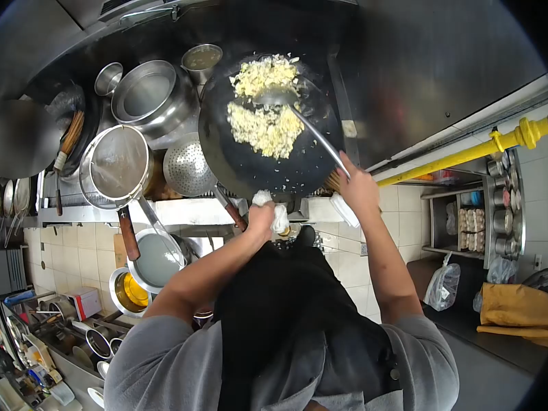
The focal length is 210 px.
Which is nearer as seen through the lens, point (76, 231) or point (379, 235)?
point (379, 235)

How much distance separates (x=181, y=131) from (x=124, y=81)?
0.378 meters

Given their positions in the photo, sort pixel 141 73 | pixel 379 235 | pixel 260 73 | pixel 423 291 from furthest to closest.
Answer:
pixel 423 291 → pixel 141 73 → pixel 260 73 → pixel 379 235

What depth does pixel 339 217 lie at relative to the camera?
2.409ft

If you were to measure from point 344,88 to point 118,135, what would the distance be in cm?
90.0

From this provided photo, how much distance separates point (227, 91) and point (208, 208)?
0.404 metres

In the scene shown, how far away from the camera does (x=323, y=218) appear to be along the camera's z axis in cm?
74.1

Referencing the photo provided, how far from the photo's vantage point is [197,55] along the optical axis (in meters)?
0.688

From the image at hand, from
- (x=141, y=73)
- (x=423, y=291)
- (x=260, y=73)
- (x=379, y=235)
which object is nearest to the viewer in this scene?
(x=379, y=235)

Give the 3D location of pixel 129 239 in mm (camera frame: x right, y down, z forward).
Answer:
(-404, 92, 488)

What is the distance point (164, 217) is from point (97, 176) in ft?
0.960

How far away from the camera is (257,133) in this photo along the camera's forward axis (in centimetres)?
67.5

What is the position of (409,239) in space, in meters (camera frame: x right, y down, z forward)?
(1.158, 0.277, 1.509)

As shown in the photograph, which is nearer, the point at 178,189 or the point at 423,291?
the point at 178,189

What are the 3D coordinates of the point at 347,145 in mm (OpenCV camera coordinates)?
(288, -235, 764)

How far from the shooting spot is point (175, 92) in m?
0.671

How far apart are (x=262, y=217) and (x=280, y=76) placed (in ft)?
1.441

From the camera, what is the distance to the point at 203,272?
0.407 meters

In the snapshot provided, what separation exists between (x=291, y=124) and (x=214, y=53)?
479 millimetres

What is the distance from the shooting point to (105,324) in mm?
593

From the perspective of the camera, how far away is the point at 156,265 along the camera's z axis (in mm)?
803

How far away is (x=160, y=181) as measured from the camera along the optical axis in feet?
2.325
